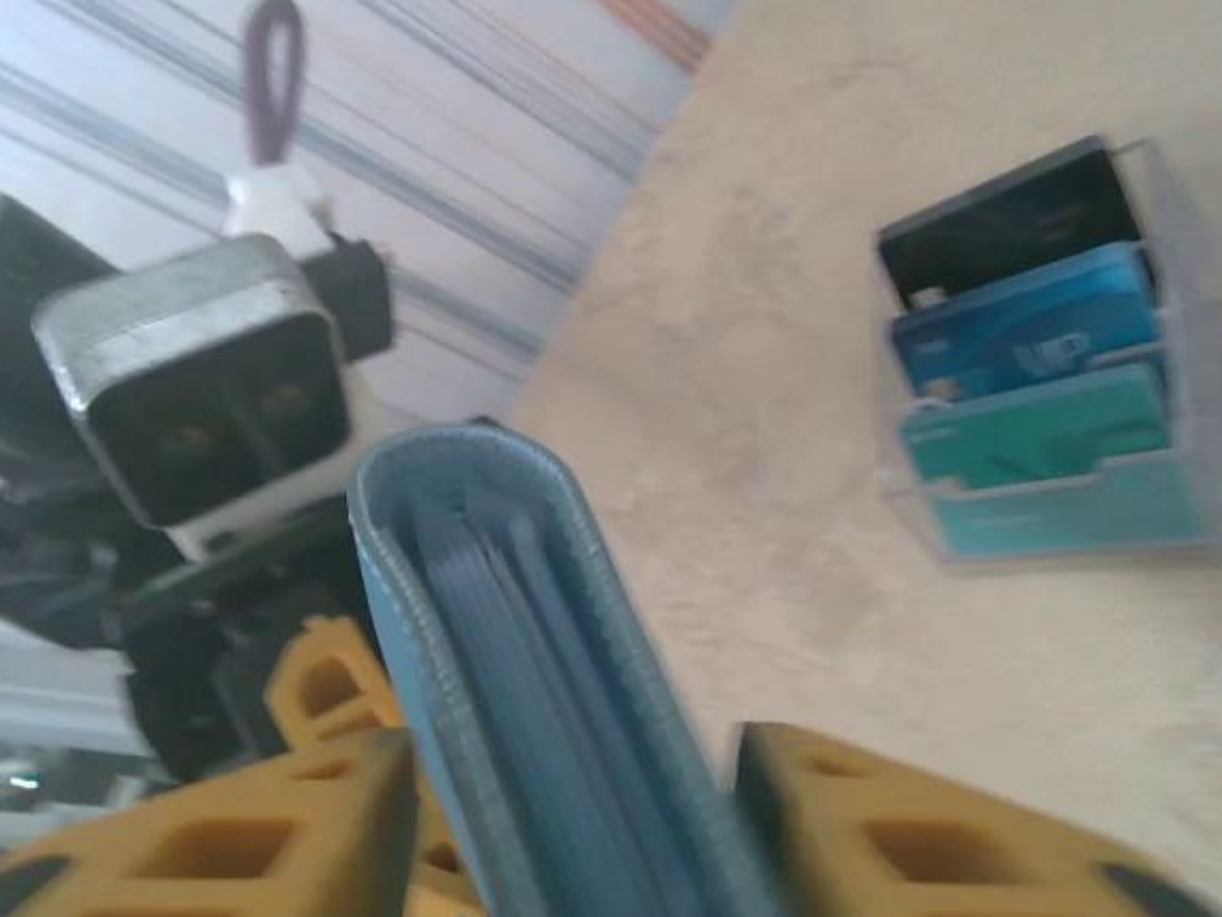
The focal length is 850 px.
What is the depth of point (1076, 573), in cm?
29.5
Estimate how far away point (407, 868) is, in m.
0.086
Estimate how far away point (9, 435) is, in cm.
20.9
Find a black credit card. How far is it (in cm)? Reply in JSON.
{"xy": [1061, 205], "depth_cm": 27.7}
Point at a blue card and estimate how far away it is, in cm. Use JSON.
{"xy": [1033, 328], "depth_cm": 28.3}
